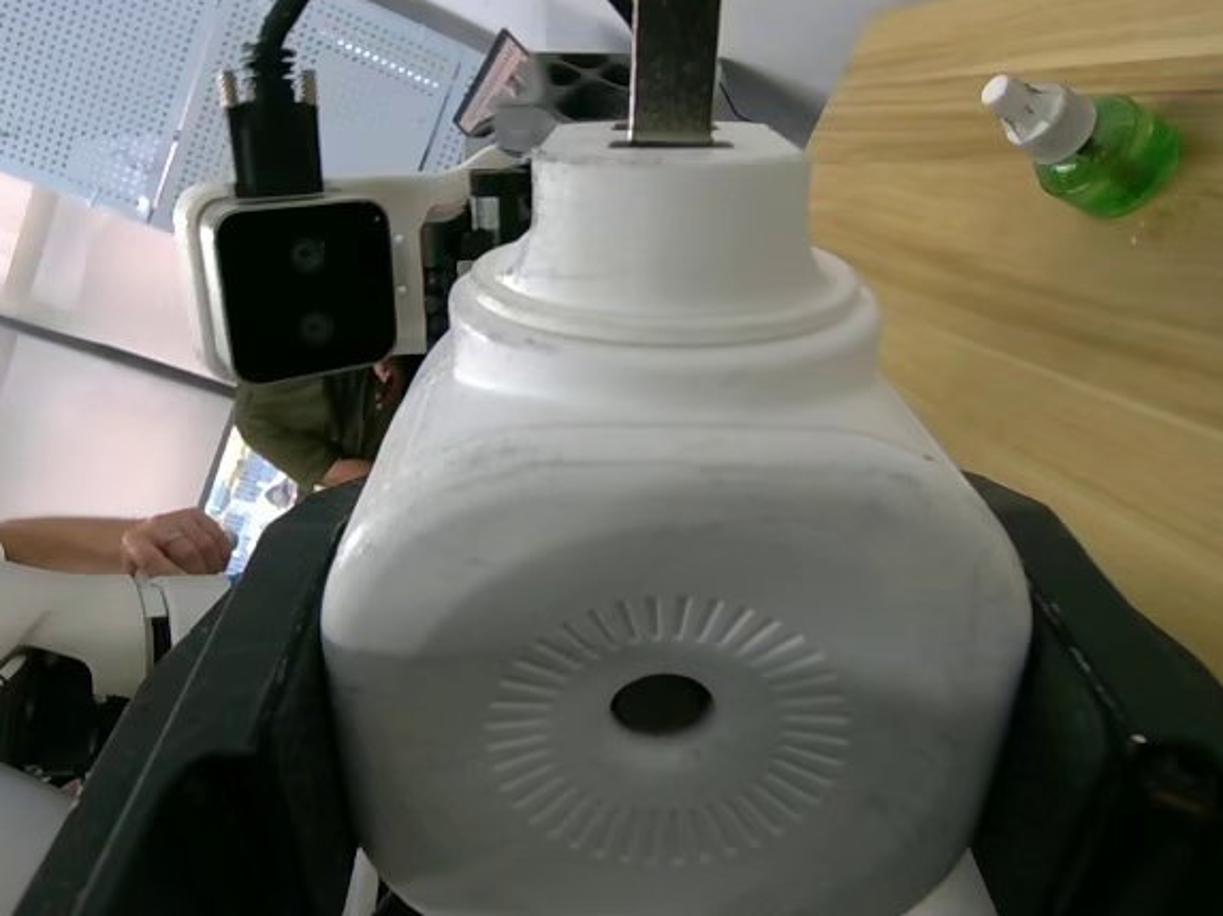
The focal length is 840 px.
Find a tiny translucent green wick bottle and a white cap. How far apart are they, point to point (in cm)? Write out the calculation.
Tiny translucent green wick bottle: at (1106, 152), depth ≈ 33.1 cm
White cap: at (1049, 120), depth ≈ 32.8 cm
Offset in the image plane ≈ 2.8 cm
Depth offset = 33.1 - 32.8 = 0.3 cm
Straight-line distance = √(offset in the image plane² + depth offset²) = √(2.8² + 0.3²) = 2.8 cm
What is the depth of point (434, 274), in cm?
20.0
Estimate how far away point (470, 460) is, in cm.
6.1
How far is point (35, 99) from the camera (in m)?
1.20
